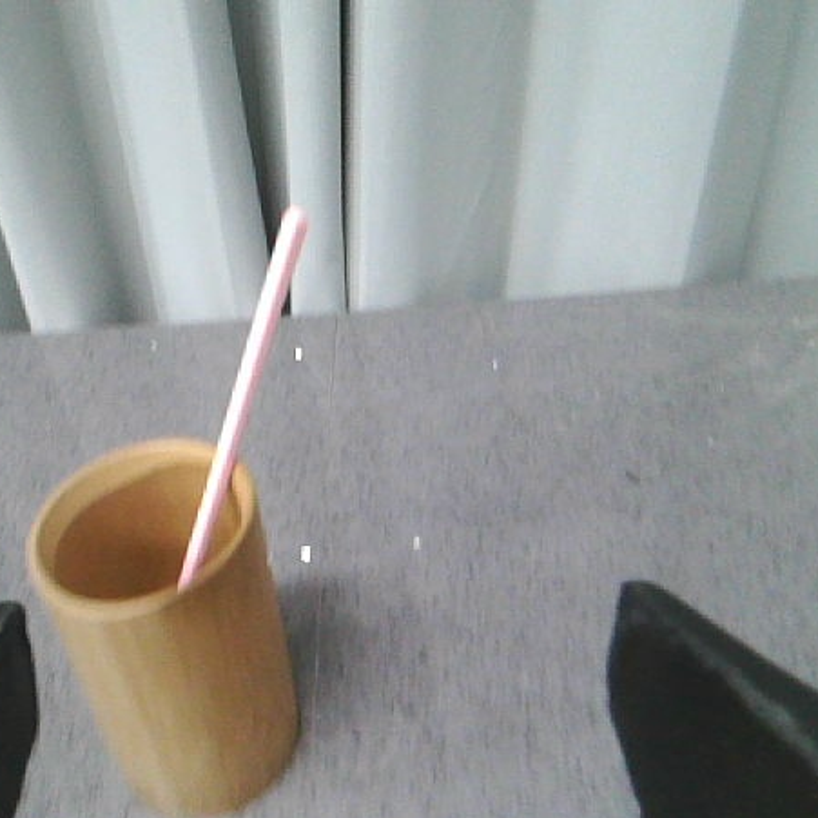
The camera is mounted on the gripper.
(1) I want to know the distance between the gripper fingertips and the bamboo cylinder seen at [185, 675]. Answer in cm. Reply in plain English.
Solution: The bamboo cylinder seen at [185, 675] sits 19.8 centimeters from the gripper's fingertips.
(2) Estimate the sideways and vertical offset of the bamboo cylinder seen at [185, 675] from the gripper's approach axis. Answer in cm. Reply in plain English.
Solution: Aligning the claw with the bamboo cylinder seen at [185, 675] in the gripper's own frame takes 4.8 centimeters left and 11.7 centimeters down.
